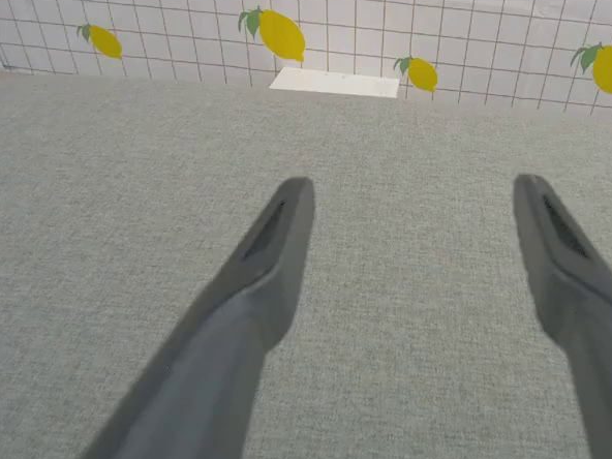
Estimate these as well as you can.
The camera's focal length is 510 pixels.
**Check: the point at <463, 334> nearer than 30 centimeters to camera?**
Yes

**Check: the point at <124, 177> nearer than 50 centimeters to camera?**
Yes

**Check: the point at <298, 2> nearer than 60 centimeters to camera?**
No

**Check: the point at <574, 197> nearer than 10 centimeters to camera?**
No

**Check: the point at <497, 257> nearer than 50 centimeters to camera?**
Yes

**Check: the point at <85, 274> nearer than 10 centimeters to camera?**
No

